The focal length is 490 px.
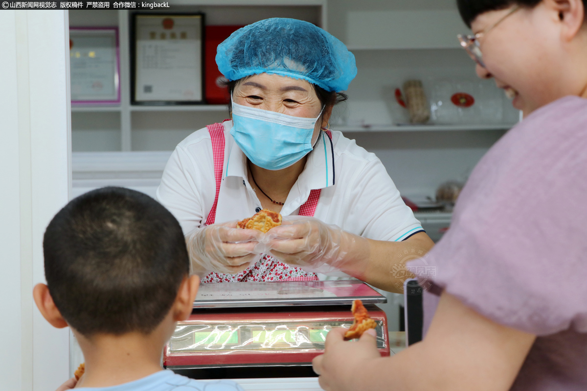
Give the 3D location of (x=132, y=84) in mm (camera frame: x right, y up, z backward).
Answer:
(-1109, 765, -3365)

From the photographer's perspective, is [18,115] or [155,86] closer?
[18,115]

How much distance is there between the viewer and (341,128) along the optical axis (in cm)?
328

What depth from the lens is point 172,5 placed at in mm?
3326

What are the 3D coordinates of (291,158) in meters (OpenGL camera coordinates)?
(-0.01, 0.10, -1.39)

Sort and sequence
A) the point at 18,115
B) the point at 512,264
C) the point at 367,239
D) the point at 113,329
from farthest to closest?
1. the point at 367,239
2. the point at 18,115
3. the point at 113,329
4. the point at 512,264

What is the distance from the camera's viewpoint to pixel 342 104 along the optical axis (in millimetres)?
1891

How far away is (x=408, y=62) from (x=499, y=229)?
330 cm

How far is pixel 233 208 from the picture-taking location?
4.87 ft

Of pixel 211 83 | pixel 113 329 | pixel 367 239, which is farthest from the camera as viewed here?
pixel 211 83

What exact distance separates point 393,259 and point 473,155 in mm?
2612

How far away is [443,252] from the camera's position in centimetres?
48

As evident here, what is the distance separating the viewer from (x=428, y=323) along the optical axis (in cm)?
62

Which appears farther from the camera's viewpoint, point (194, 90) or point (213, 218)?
point (194, 90)

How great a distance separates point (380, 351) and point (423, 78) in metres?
3.01

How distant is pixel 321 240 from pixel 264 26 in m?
0.62

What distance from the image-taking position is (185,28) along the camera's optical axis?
11.2 ft

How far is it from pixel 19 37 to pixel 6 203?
0.29 meters

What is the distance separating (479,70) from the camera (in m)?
0.63

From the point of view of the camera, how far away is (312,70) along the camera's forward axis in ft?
4.42

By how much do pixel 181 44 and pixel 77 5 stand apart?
2.47 meters

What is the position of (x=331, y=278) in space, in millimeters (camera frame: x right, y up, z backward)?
(125, -274, -1610)
